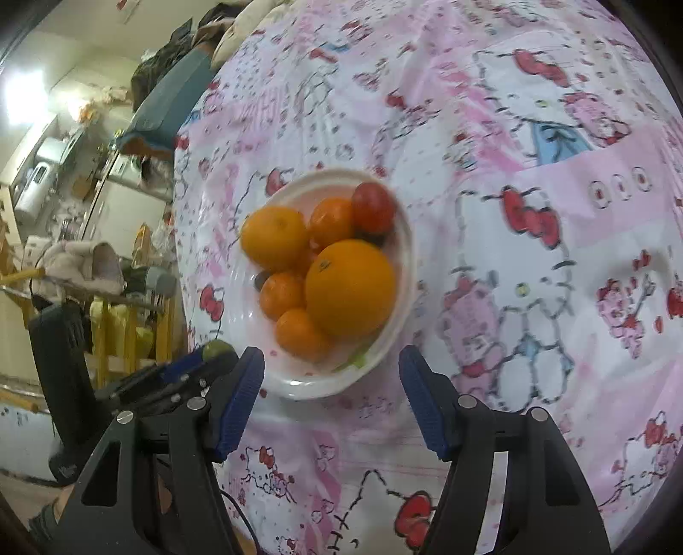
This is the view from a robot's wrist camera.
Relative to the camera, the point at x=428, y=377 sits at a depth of 3 in.
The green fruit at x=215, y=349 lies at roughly 8 in from the camera.
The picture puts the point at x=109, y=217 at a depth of 67 in.
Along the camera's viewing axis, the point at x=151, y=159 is 24 in out.
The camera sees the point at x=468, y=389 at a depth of 5 in.
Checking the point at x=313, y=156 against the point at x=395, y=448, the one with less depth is the point at x=395, y=448.
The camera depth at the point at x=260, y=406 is 9 in.
